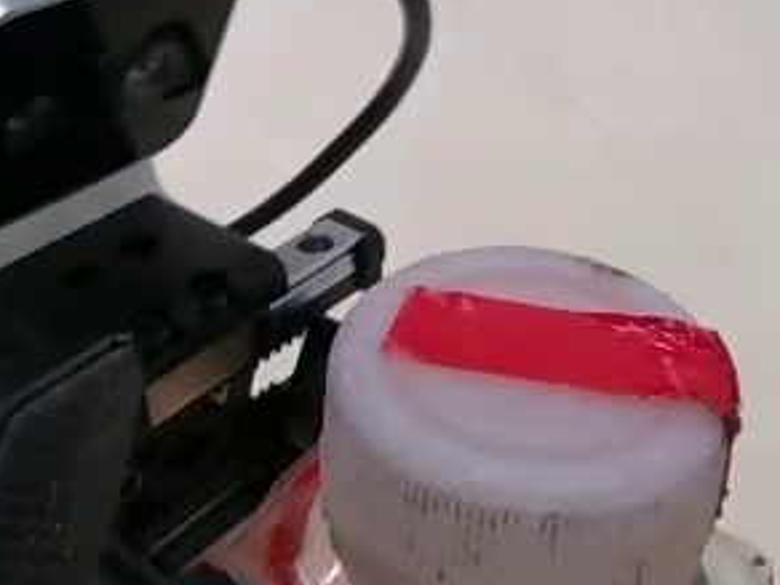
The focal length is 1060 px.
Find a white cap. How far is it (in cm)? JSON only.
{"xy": [524, 522], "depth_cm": 9.0}
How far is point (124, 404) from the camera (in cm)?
9.6
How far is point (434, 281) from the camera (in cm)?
11.4
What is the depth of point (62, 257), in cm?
16.2
